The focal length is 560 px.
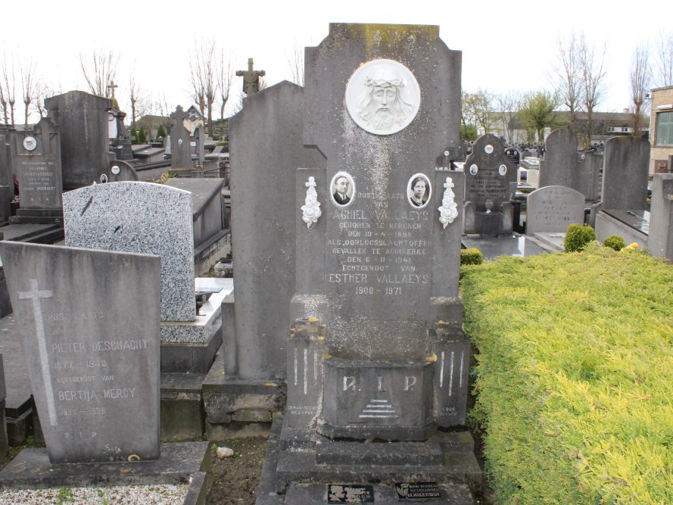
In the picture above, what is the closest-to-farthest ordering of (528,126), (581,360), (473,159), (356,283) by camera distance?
1. (581,360)
2. (356,283)
3. (473,159)
4. (528,126)

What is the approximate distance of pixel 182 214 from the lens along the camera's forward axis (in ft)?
18.7

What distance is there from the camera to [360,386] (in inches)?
175

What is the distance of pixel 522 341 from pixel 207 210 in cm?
919

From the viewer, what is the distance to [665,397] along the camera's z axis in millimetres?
2604

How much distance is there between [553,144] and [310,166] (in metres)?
13.0

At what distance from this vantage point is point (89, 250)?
3.94m

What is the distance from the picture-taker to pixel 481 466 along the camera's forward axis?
465cm

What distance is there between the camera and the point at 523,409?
3.21 meters

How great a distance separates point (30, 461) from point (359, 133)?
3508 mm

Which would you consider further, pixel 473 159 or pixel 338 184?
pixel 473 159

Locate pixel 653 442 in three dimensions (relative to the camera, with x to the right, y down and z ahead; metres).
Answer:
(1.29, 0.77, 2.26)

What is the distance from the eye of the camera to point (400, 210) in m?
4.48

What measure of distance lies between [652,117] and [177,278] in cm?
3986

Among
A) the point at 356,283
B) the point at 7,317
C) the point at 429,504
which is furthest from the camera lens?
the point at 7,317

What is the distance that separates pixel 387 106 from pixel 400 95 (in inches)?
5.3

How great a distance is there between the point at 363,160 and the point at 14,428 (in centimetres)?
400

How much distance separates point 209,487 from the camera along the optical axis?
4.22 meters

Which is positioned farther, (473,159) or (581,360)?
(473,159)

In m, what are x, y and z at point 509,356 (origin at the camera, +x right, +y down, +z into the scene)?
(1.13, 0.68, 3.61)

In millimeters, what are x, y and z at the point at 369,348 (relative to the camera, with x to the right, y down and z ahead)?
(281, 810, 4687)

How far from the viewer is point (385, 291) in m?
4.61
